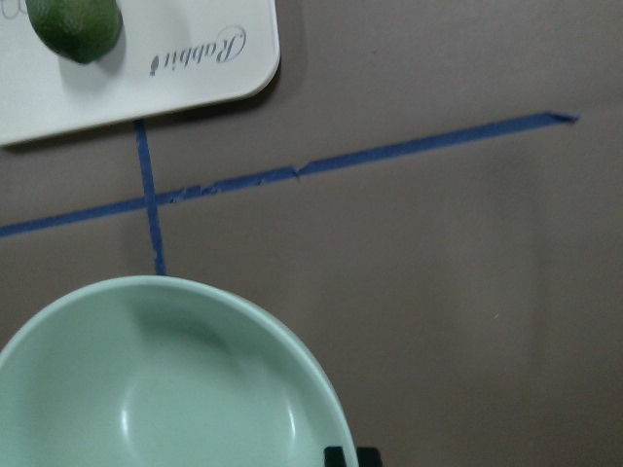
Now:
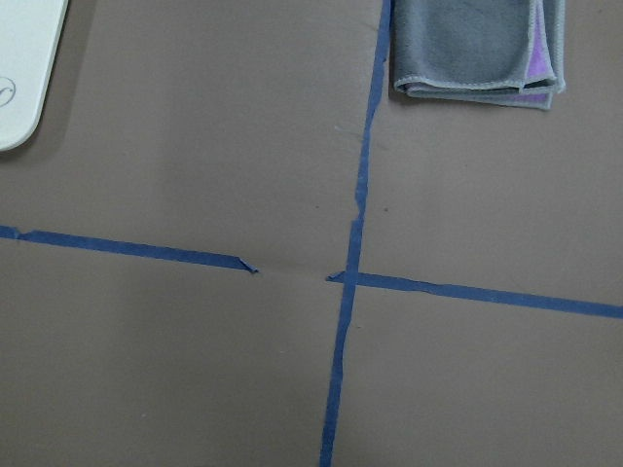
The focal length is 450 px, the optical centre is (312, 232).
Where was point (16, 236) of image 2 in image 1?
[294, 173]
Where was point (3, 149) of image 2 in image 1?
[254, 92]
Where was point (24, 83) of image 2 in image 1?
[252, 24]
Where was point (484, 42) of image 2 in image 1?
out of view
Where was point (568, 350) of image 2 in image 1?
out of view
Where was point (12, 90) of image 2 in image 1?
[242, 36]
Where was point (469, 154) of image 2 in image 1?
out of view
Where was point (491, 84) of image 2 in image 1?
out of view
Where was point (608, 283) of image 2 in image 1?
out of view
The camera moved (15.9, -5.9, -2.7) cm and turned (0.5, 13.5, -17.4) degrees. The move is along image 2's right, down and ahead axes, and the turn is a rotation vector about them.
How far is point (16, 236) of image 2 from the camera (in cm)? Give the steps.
Match in image 1: (294, 173)
Lens distortion: small
Corrected for the turn = (294, 173) rotated by (-0.5, -13.5, 17.4) degrees = (205, 156)
Parallax in x = 205 - 16 = 189 px
Pixels from centre = 205 - 312 = -107 px
Depth = (focal length * move right - pixels from centre * move ahead) / parallax = (450 * 15.9 - (-107) * (-2.7)) / 189 = (7155 - 288.9) / 189 = 6866.1 / 189 = 36.3 cm
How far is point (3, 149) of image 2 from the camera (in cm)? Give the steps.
Match in image 1: (254, 92)
Lens distortion: small
Corrected for the turn = (254, 92) rotated by (-0.5, -13.5, 17.4) degrees = (190, 62)
Parallax in x = 190 - 3 = 187 px
Pixels from centre = 190 - 312 = -122 px
Depth = (focal length * move right - pixels from centre * move ahead) / parallax = (450 * 15.9 - (-122) * (-2.7)) / 187 = (7155 - 329.4) / 187 = 6825.6 / 187 = 36.5 cm
